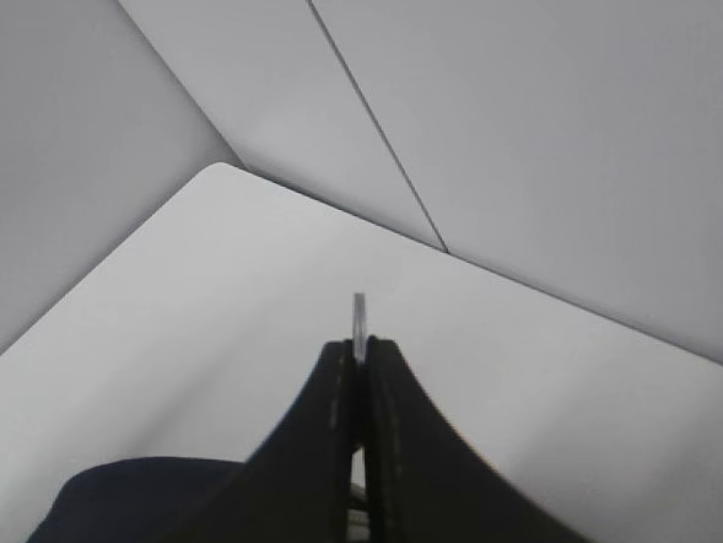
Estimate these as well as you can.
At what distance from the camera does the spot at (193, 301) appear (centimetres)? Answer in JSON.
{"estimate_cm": 57.9}
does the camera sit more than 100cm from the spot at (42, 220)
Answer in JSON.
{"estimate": false}
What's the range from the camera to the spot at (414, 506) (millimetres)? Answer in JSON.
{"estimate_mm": 67}
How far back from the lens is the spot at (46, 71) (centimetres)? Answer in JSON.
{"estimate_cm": 63.6}
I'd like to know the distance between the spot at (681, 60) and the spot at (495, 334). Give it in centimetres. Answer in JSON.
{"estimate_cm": 21.7}
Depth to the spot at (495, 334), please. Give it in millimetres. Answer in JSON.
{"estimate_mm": 377}
